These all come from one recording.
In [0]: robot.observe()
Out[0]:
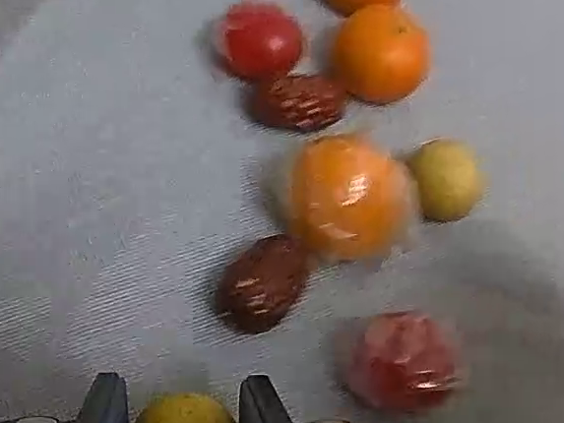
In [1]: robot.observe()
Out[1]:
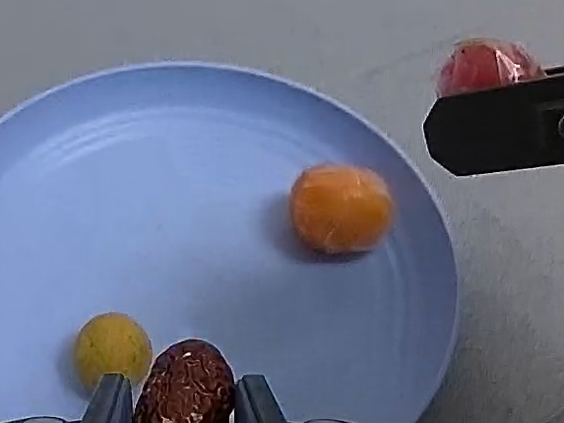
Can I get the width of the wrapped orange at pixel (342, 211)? 0.041 m
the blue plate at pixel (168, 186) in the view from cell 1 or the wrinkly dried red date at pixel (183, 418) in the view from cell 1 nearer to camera the wrinkly dried red date
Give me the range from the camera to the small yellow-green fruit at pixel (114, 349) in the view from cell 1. 0.234 m
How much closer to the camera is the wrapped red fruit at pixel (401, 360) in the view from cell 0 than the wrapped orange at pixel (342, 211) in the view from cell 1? 0.080 m
